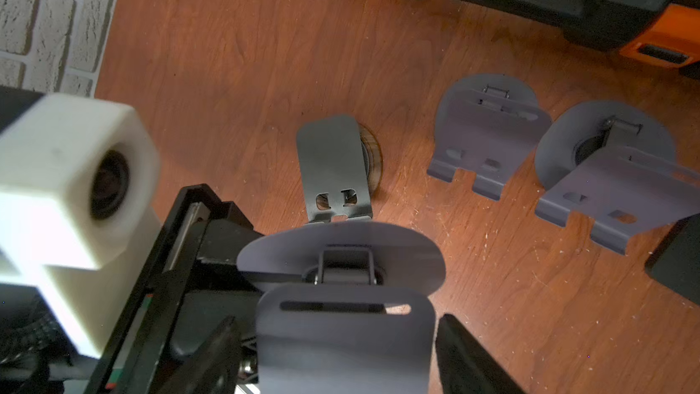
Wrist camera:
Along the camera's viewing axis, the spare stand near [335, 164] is twenty-eight centimetres out.
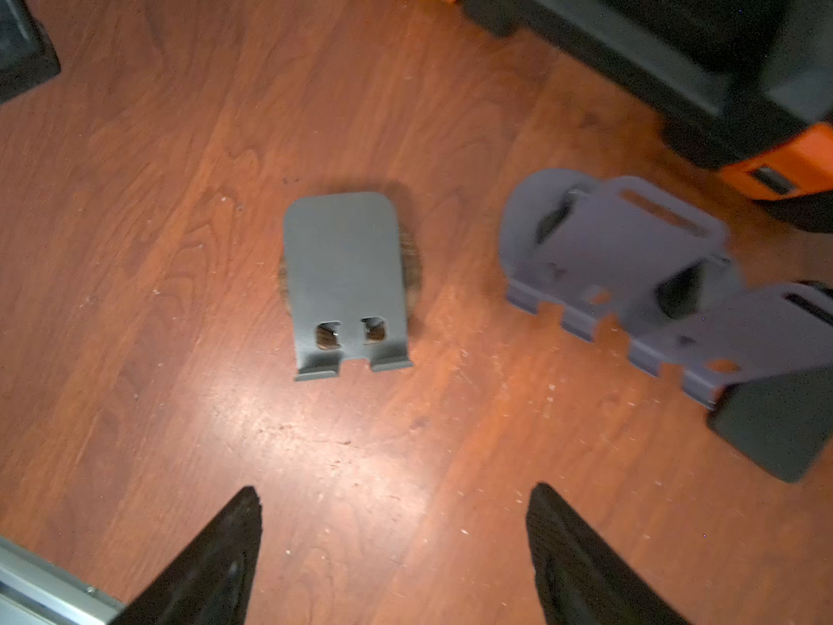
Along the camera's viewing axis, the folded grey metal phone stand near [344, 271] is twenty-one centimetres out.
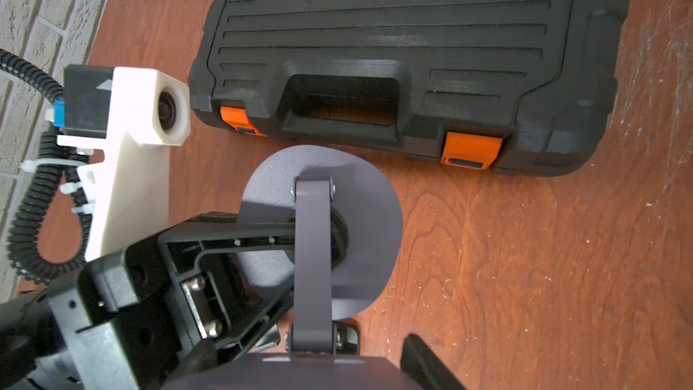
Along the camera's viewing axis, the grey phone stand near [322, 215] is twelve centimetres out.
